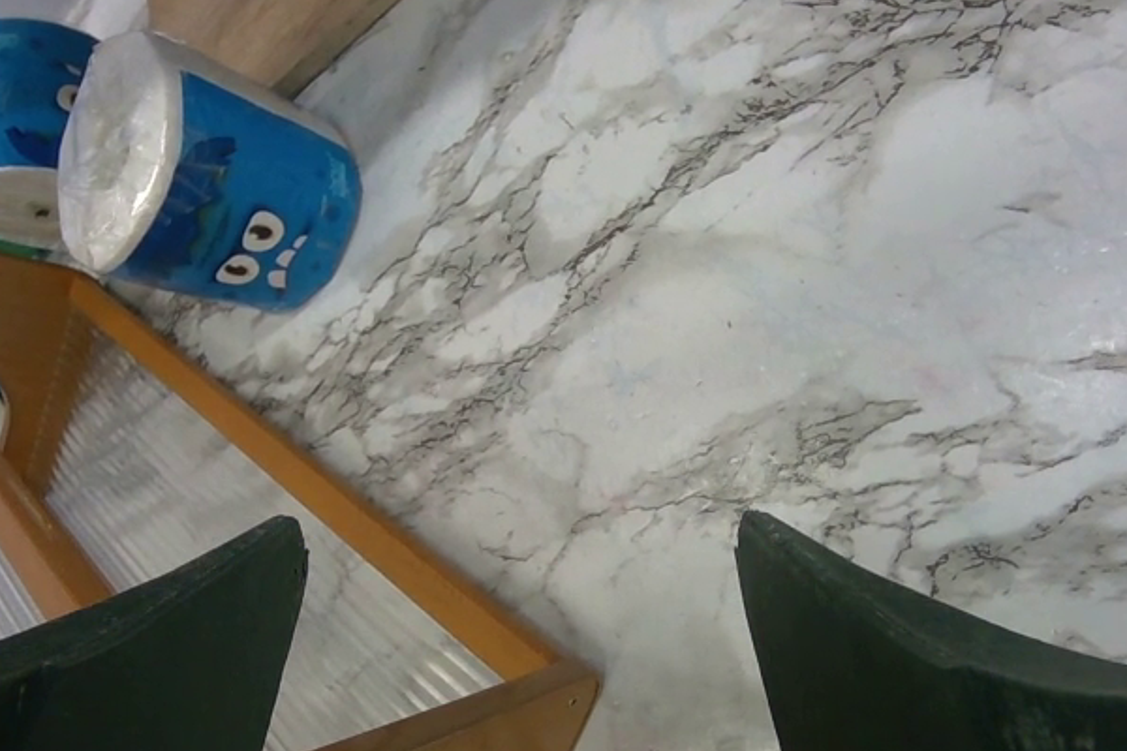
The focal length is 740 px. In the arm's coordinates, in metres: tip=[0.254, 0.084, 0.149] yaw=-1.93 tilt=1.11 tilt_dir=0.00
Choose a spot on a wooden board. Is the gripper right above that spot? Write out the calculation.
Wooden board: pixel (273, 30)
Spot straight below the gripper: (755, 525)
Error right in the image ≈ -0.260 m
Error up in the image ≈ 0.284 m
Image right, in the arm's axes = (cos(yaw), sin(yaw)) = (cos(-1.93), sin(-1.93)) = (-0.352, -0.936)
Image up, in the arm's axes = (-sin(yaw), cos(yaw)) = (0.936, -0.352)
Move = error right · image right + error up · image up = -0.260 · (-0.352, -0.936) + 0.284 · (0.936, -0.352) = (0.357, 0.143) m
New position = tip + move = (0.254, 0.084) + (0.357, 0.143) = (0.611, 0.227) m
Distance to move = √(0.357² + 0.143²) = 0.385 m
Lined up (within 0.02 m)? 0.385 ≥ 0.02, so no
